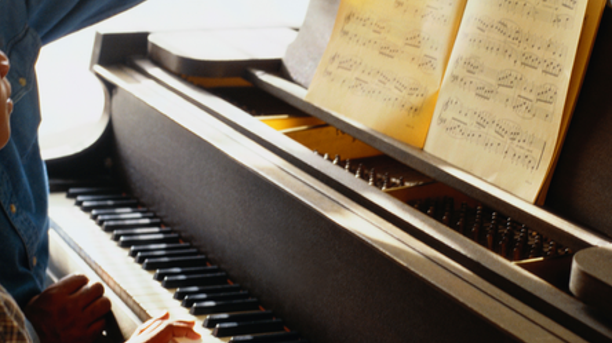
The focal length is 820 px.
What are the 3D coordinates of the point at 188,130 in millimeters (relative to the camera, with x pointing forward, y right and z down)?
(1825, -264, -92)

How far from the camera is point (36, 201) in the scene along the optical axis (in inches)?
72.1

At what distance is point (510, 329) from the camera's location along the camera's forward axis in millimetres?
1119

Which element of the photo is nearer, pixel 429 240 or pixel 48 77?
pixel 429 240

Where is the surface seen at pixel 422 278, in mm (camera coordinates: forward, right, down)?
(1252, 175, 161)

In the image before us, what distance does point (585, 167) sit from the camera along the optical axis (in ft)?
4.43

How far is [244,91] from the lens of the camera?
2.18 metres

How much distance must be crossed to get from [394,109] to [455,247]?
0.40 meters

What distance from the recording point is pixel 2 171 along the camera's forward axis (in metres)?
1.70

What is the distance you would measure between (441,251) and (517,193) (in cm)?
18

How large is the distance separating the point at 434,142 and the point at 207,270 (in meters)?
0.58

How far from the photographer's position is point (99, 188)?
7.19ft

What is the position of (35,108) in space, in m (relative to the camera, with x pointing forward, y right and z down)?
(1.82, -0.61, -0.14)

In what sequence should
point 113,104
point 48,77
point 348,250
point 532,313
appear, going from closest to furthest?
point 532,313
point 348,250
point 113,104
point 48,77

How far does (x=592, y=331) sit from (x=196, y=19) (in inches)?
91.4

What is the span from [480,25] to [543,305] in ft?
1.83

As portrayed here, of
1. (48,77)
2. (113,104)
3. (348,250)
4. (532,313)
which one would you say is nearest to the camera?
(532,313)

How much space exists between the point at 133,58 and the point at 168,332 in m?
0.94

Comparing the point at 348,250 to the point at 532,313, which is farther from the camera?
the point at 348,250

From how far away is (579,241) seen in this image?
4.20ft

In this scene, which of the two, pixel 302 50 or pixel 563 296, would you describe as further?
pixel 302 50

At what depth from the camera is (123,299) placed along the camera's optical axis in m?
1.75

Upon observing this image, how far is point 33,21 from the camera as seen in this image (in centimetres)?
181
